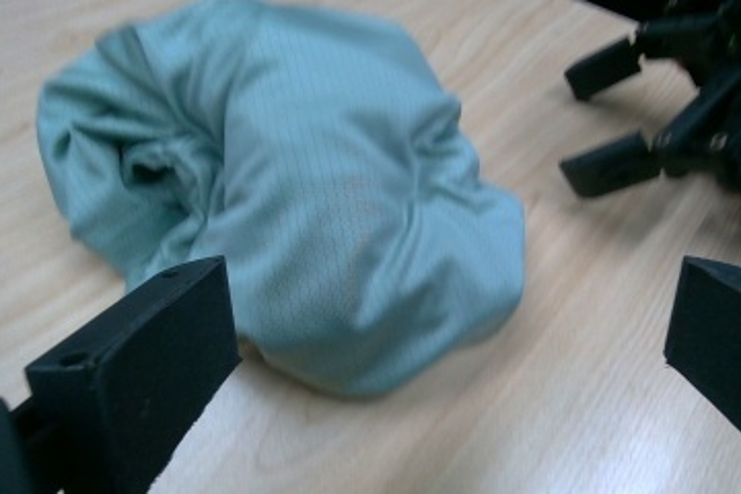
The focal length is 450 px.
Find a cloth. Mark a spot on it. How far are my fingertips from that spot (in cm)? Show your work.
Where the fingertips would meet: pixel (444, 277), depth ≈ 11.4 cm
Cloth: pixel (309, 194), depth ≈ 14.3 cm
Forward = object depth − fingertip depth = 14.3 − 11.4 = 2.9 cm
Right of the fingertips ≈ -4.0 cm
Down from the fingertips ≈ -2.4 cm
Total distance = √(forward² + right² + down²) = √(2.9² + (-4.0)² + (-2.4)²) = 5.5 cm
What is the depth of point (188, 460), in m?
0.146
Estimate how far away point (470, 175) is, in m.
0.186
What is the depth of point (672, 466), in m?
0.156
